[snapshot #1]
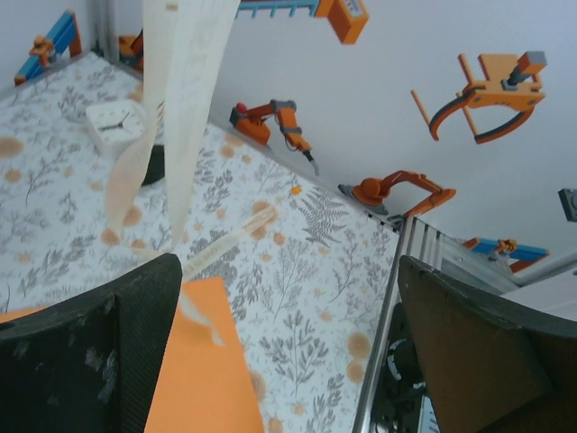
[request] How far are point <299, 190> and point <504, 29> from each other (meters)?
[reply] 0.39m
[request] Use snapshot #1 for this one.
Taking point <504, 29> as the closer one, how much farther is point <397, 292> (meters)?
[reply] 0.16m
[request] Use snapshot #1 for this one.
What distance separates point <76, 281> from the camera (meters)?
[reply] 0.45m
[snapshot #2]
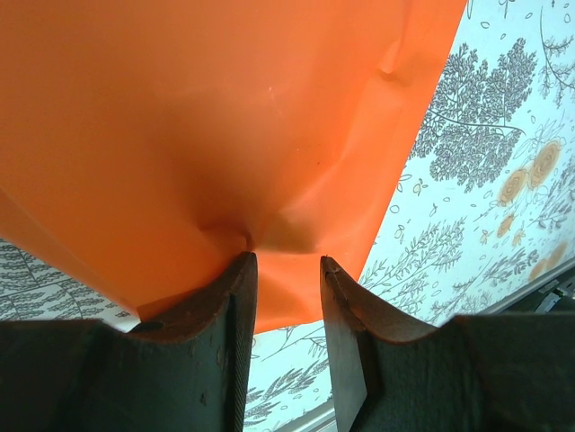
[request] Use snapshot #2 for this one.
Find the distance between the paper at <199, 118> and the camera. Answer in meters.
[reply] 0.11m
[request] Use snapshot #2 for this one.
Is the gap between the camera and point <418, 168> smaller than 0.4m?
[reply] yes
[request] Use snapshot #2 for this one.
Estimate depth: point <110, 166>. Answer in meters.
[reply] 0.11m
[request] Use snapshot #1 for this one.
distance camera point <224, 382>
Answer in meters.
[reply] 0.45m
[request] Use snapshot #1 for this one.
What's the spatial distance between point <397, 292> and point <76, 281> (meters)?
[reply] 0.50m
